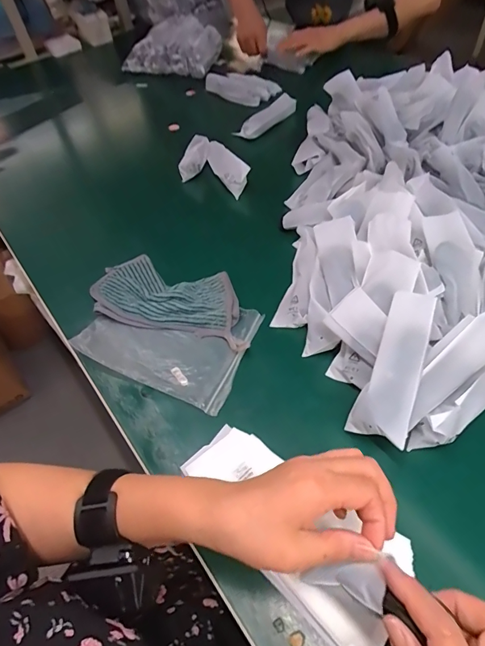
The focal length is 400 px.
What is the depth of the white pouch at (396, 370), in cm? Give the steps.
Endpoints: (413, 292), (374, 433)
True size ≈ 14.7 cm
Size in pixels = √((413 − 374)² + (433 − 292)²) = 146 px
Depth = focal length × true size ÷ size in pixels = 400 × 14.7 ÷ 146 = 40.3 cm
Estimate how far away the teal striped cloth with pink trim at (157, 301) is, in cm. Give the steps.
Endpoints: (95, 283), (239, 319)
True size ≈ 19.9 cm
Size in pixels = √((239 − 95)² + (319 − 283)²) = 148 px
Depth = focal length × true size ÷ size in pixels = 400 × 19.9 ÷ 148 = 53.8 cm
